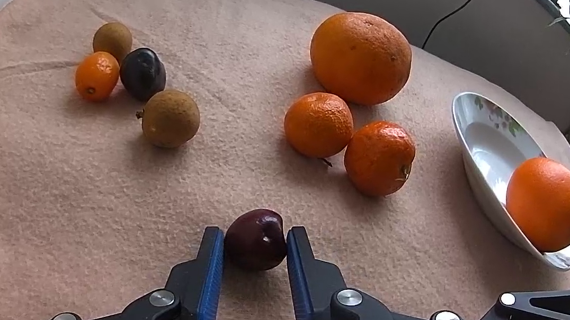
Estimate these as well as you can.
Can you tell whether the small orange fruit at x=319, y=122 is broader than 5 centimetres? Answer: No
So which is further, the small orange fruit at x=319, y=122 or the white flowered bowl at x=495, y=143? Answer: Of the small orange fruit at x=319, y=122 and the white flowered bowl at x=495, y=143, the more distant from the viewpoint is the white flowered bowl.
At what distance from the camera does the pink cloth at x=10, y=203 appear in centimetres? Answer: The depth at the pink cloth at x=10, y=203 is 10.5 centimetres.
